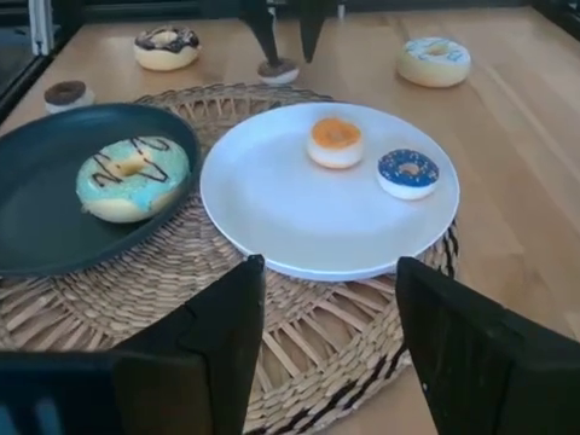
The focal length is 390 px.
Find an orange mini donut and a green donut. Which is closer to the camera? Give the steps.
Orange mini donut: at (335, 138), depth ≈ 32.9 cm
Green donut: at (128, 178), depth ≈ 28.1 cm
Comparison: 28.1 < 32.9
Closer: green donut
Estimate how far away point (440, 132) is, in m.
0.394
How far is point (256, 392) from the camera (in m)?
0.210
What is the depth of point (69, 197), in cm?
31.4
